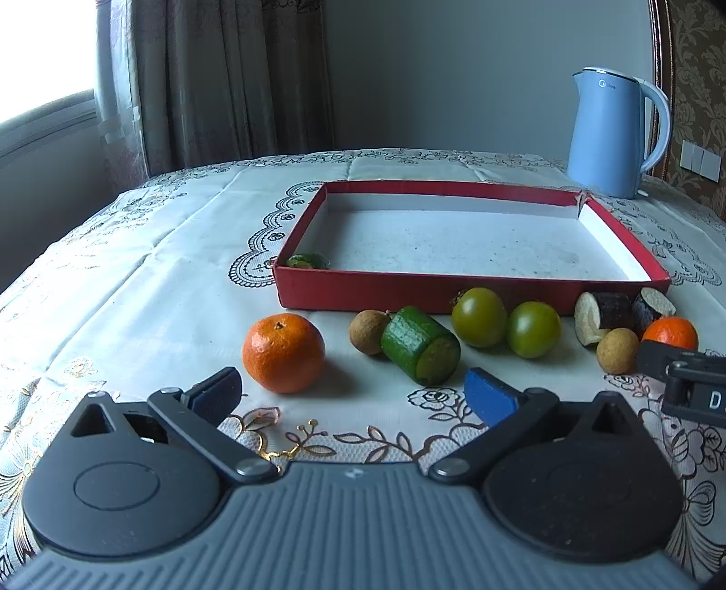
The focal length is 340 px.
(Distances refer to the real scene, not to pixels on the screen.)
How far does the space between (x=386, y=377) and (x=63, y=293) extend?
0.353 metres

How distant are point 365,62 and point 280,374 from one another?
52.25 inches

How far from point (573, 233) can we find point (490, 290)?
0.207 m

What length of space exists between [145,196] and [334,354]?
1.827 feet

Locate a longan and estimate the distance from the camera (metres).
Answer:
[368,331], 0.186 metres

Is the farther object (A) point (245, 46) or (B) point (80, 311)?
(A) point (245, 46)

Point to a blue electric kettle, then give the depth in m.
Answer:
(610,132), 0.408 m

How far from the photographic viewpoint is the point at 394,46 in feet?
3.388

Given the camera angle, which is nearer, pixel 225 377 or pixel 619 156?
pixel 225 377

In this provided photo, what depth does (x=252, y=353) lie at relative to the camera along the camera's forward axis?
0.162m

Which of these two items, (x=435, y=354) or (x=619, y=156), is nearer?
(x=435, y=354)

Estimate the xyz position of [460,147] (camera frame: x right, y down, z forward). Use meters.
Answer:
(0.403, -0.536, 1.157)

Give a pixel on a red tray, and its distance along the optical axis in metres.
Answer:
(409, 291), 0.211 metres

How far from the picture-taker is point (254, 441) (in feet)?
0.443

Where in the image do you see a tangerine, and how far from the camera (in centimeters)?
(283, 352), 15.9 centimeters

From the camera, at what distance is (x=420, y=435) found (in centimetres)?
13.9

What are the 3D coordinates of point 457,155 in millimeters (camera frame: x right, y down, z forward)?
(207, -268, 624)

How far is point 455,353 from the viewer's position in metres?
0.172

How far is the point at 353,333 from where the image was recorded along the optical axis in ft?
0.627

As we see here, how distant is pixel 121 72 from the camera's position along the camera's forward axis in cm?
55.0

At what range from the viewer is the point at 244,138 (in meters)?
0.923
